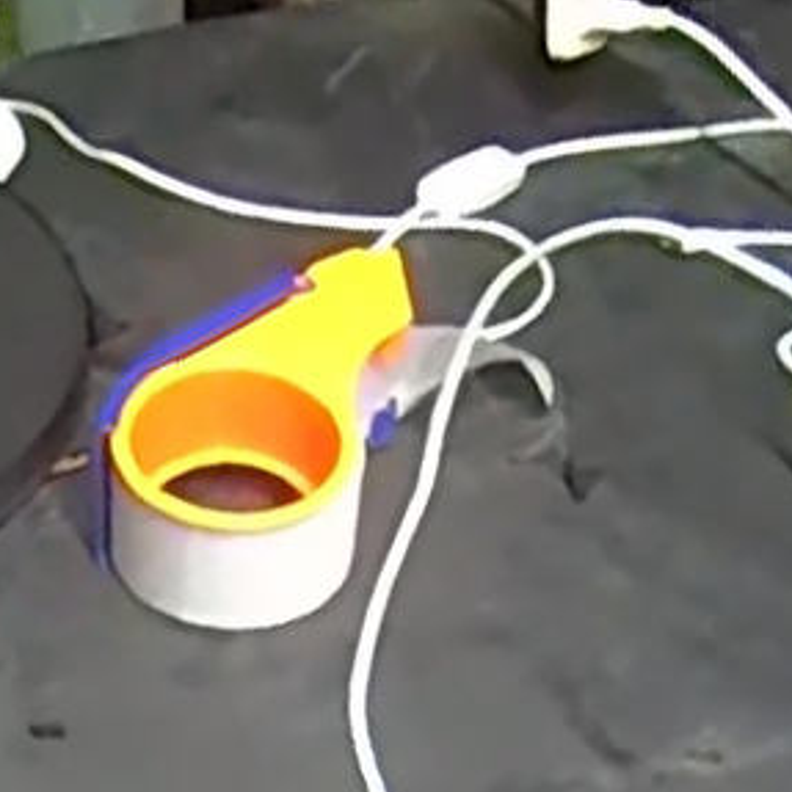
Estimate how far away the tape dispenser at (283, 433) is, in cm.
62.8
